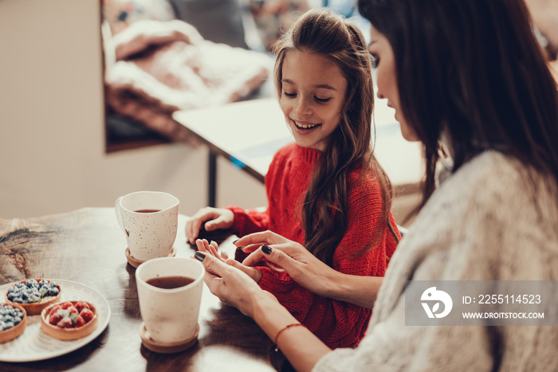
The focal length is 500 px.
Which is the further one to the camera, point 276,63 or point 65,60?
point 65,60

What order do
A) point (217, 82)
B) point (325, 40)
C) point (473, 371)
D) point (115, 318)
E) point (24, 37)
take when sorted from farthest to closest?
point (217, 82)
point (24, 37)
point (325, 40)
point (115, 318)
point (473, 371)

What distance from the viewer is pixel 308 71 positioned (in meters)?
1.13

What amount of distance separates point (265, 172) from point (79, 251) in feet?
2.45

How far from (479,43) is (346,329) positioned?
60 cm

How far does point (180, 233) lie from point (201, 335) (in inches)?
15.3

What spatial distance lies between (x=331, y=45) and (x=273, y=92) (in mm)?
1810

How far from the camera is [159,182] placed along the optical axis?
2.77 metres

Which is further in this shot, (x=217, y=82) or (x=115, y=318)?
(x=217, y=82)

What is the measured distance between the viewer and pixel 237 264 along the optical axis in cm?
97

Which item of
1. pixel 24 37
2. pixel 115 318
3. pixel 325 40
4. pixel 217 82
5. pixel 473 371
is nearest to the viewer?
pixel 473 371

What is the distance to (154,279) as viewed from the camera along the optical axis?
792 millimetres

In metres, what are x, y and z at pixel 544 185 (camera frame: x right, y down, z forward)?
(0.35, 0.00, 0.66)

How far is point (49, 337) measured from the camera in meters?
0.76

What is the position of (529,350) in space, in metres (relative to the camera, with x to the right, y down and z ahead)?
(0.32, 0.21, 0.64)

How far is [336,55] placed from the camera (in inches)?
44.3

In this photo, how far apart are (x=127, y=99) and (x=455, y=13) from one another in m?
2.07

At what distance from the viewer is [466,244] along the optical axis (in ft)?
2.06

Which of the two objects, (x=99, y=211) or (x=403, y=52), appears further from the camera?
(x=99, y=211)

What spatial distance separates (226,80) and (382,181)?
179 cm

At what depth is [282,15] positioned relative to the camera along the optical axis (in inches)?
112

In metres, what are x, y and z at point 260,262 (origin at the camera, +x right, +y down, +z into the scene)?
(-0.04, 0.17, 1.10)

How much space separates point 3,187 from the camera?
2264 millimetres
